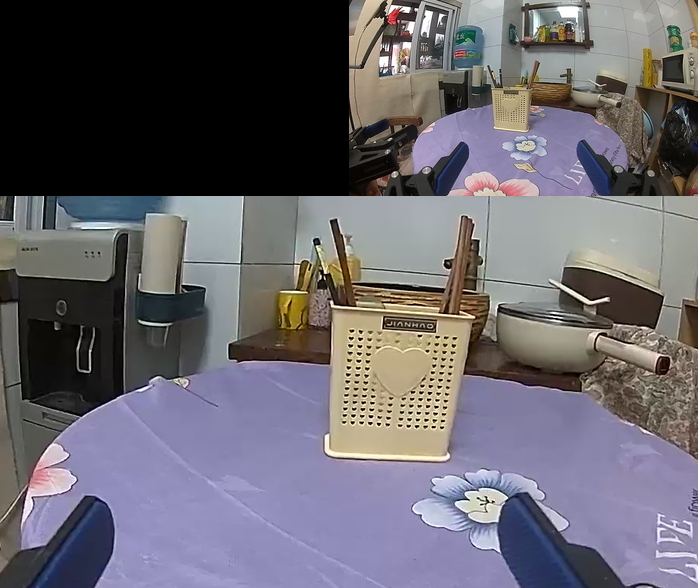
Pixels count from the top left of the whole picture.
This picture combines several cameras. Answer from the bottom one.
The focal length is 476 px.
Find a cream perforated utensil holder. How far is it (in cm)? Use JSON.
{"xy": [398, 391], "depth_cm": 45.9}
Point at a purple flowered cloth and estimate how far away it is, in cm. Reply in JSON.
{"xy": [305, 557], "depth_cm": 30.5}
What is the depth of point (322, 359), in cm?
102.3
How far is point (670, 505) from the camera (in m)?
0.334
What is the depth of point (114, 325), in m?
0.913
